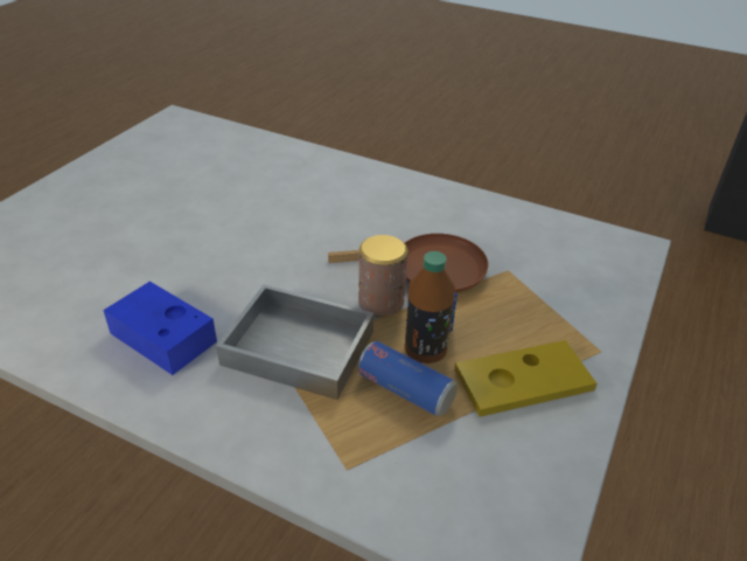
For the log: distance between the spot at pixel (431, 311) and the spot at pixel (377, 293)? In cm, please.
13.2 centimetres.
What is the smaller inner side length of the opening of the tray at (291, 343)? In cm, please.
13.2 centimetres.
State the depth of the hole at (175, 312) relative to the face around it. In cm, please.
0.8 centimetres.
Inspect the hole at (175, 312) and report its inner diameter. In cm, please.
3.1 centimetres.
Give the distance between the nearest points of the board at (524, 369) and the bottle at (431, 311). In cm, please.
2.7 centimetres.
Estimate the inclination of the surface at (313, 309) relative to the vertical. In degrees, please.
1°.
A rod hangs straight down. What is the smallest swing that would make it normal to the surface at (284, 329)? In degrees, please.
0°.
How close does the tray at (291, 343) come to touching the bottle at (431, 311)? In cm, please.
5.3 centimetres.
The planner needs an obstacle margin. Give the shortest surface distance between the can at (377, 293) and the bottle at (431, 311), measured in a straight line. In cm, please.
5.2 centimetres.
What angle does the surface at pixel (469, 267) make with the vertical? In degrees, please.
90°.
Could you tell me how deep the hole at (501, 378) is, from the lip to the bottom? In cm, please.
0.9 centimetres.
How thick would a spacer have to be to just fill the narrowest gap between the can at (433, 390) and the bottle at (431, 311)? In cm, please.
3.1 centimetres.
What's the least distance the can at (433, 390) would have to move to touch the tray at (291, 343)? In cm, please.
1.2 centimetres.
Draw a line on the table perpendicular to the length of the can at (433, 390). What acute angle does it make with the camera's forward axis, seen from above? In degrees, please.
35°.
